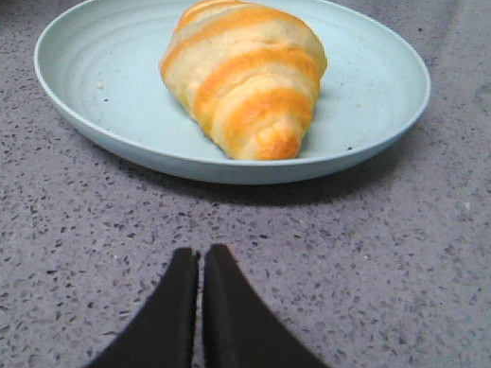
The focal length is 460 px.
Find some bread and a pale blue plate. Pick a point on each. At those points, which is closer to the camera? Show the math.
Bread: pixel (243, 75), depth ≈ 20.2 cm
Pale blue plate: pixel (91, 51), depth ≈ 27.2 cm
Depths: 20.2 < 27.2
Closer to the camera: bread
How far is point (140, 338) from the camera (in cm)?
7.4
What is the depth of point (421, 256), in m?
0.179
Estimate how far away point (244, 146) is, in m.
0.196
